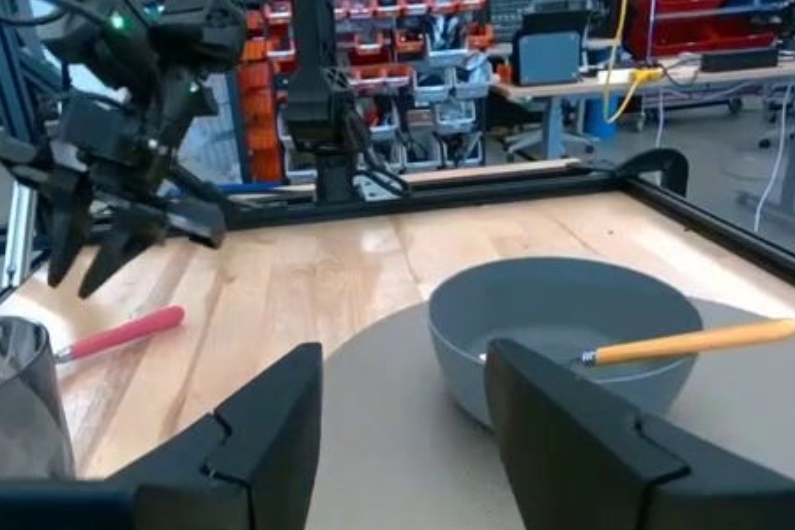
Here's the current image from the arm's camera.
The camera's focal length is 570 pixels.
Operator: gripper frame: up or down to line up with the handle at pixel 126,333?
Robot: Down
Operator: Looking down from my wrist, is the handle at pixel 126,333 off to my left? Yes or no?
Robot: Yes
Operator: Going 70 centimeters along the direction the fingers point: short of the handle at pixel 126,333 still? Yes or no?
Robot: No
